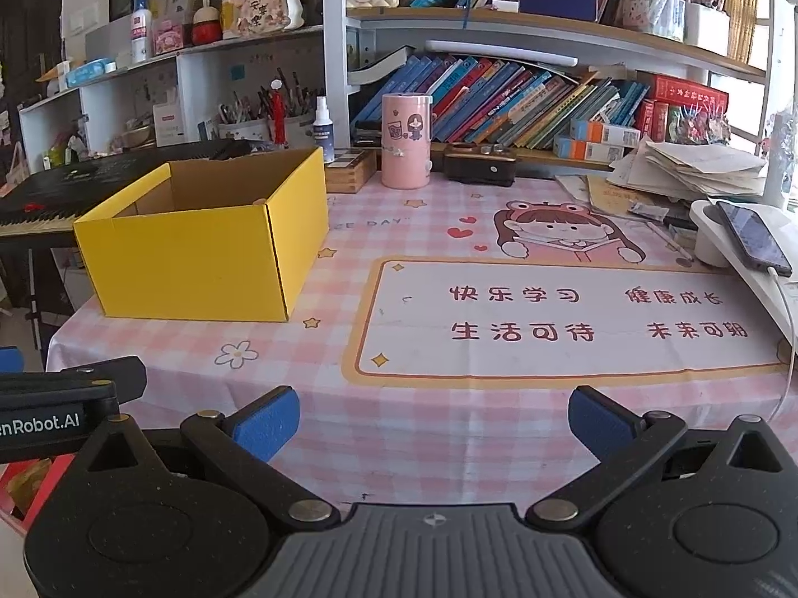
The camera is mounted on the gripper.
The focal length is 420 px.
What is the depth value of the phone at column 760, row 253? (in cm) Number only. 38.7
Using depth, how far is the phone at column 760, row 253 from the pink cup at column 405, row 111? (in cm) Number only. 56.6
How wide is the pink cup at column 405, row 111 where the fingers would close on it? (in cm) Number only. 8.2
